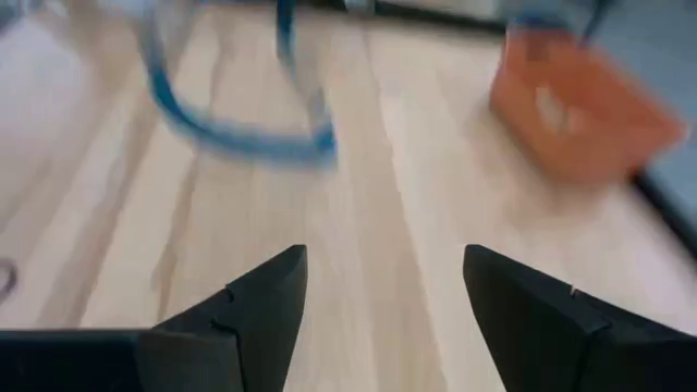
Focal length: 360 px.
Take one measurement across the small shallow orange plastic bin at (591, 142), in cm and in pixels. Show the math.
Real span ≈ 20.0 cm
Edge pixels: (503, 52), (637, 168)
Span in pixels = √((637 - 503)² + (168 - 52)²) = 177 px
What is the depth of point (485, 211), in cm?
34.6
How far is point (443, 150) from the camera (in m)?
0.394
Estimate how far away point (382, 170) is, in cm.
35.5
